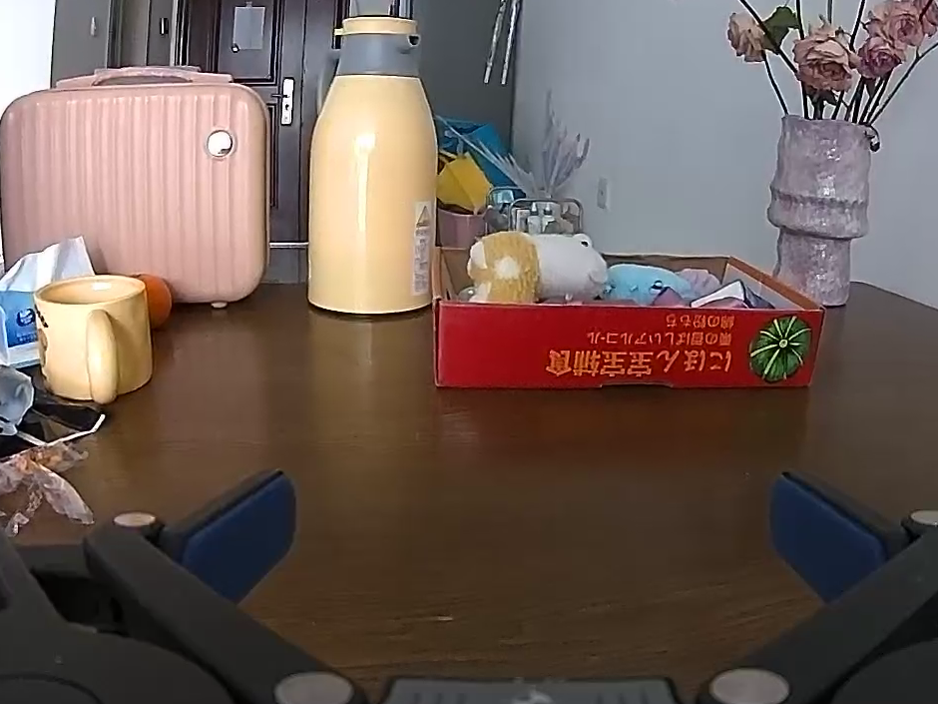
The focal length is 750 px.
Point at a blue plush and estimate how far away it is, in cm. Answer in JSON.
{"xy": [631, 283], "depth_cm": 69.6}
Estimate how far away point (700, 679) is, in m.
0.272
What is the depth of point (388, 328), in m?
0.734
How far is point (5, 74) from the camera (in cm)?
229.9
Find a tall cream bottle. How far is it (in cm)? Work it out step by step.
Pixel: (370, 202)
Edges: (309, 164), (436, 166)
Apparent size = √((436 - 309)² + (166 - 164)²) = 127 px
Physical size ≈ 13.6 cm
Distance = focal length · physical size / apparent size = 750 · 13.6 / 127 = 80.3 cm
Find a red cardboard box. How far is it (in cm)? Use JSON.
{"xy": [487, 346], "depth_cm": 57.7}
